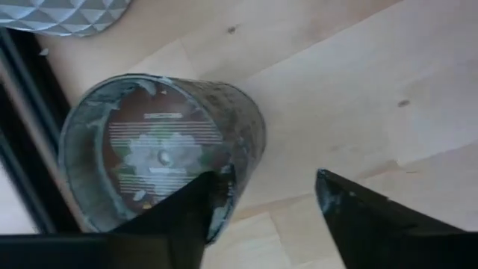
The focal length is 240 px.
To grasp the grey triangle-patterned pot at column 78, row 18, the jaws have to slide left.
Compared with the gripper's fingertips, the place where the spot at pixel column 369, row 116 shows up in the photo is higher.
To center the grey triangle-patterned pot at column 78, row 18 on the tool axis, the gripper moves 11.2 centimetres to the left and 7.4 centimetres up.
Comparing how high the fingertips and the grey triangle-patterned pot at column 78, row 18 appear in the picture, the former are lower.
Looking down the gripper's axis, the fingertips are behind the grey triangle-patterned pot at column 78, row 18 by 6.9 centimetres.
